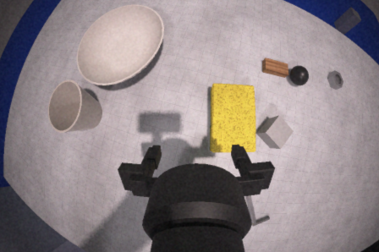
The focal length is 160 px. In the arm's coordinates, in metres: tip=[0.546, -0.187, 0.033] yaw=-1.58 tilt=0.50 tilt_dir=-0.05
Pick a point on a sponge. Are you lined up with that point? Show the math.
Sponge: pixel (232, 118)
Going straight down, the gripper lands at: (194, 146)
Gap right in the image: about 0.055 m
Gap up in the image: about 0.041 m
Image right, in the arm's axes = (cos(yaw), sin(yaw)) = (cos(-1.58), sin(-1.58)) = (-0.009, -1.000)
Image up, in the arm's axes = (-sin(yaw), cos(yaw)) = (1.000, -0.009)
Move = gap right * image right + gap up * image up = 0.055 * (-0.009, -1.000) + 0.041 * (1.000, -0.009) = (0.041, -0.055) m
New position = tip + move = (0.546, -0.187) + (0.041, -0.055) = (0.587, -0.242) m
Distance to move = sqrt(0.041^2 + (-0.055)^2) = 0.069 m
Lined up (within 0.02 m)? 0.069 >= 0.02, so no
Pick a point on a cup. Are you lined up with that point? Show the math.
Cup: pixel (69, 107)
Going straight down, the gripper lands at: (194, 146)
Gap right in the image: about -0.227 m
Gap up in the image: about 0.058 m
Image right, in the arm's axes = (cos(yaw), sin(yaw)) = (cos(-1.58), sin(-1.58)) = (-0.009, -1.000)
Image up, in the arm's axes = (-sin(yaw), cos(yaw)) = (1.000, -0.009)
Move = gap right * image right + gap up * image up = -0.227 * (-0.009, -1.000) + 0.058 * (1.000, -0.009) = (0.060, 0.226) m
New position = tip + move = (0.546, -0.187) + (0.060, 0.226) = (0.606, 0.039) m
Distance to move = sqrt(0.060^2 + 0.226^2) = 0.234 m
Lined up (within 0.02 m)? 0.234 >= 0.02, so no
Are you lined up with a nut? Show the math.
Nut: pixel (333, 80)
Going straight down, the gripper lands at: (194, 146)
Gap right in the image: about 0.318 m
Gap up in the image: about 0.125 m
Image right, in the arm's axes = (cos(yaw), sin(yaw)) = (cos(-1.58), sin(-1.58)) = (-0.009, -1.000)
Image up, in the arm's axes = (-sin(yaw), cos(yaw)) = (1.000, -0.009)
Move = gap right * image right + gap up * image up = 0.318 * (-0.009, -1.000) + 0.125 * (1.000, -0.009) = (0.122, -0.319) m
New position = tip + move = (0.546, -0.187) + (0.122, -0.319) = (0.668, -0.506) m
Distance to move = sqrt(0.122^2 + (-0.319)^2) = 0.342 m
Lined up (within 0.02 m)? 0.342 >= 0.02, so no
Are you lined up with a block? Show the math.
Block: pixel (275, 132)
Going straight down, the gripper lands at: (194, 146)
Gap right in the image: about 0.123 m
Gap up in the image: about 0.016 m
Image right, in the arm's axes = (cos(yaw), sin(yaw)) = (cos(-1.58), sin(-1.58)) = (-0.009, -1.000)
Image up, in the arm's axes = (-sin(yaw), cos(yaw)) = (1.000, -0.009)
Move = gap right * image right + gap up * image up = 0.123 * (-0.009, -1.000) + 0.016 * (1.000, -0.009) = (0.015, -0.123) m
New position = tip + move = (0.546, -0.187) + (0.015, -0.123) = (0.561, -0.310) m
Distance to move = sqrt(0.015^2 + (-0.123)^2) = 0.124 m
Lined up (within 0.02 m)? 0.124 >= 0.02, so no
